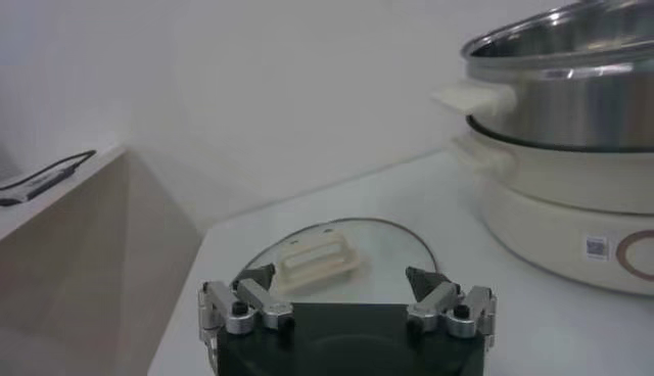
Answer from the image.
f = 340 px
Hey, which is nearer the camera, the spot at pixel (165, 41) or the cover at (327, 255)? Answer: The cover at (327, 255) is in front.
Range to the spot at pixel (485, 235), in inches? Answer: It's roughly 16.5 in from the lens.
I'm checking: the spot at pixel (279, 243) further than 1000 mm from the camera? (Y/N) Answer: N
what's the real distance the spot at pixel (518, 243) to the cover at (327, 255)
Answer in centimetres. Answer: Straight line: 21.3 cm.
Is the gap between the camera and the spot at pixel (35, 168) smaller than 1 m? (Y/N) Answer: Y
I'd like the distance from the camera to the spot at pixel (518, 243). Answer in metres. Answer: Approximately 0.360 m.
